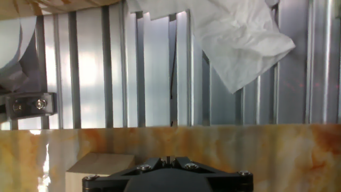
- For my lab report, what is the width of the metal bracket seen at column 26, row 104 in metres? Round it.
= 0.03
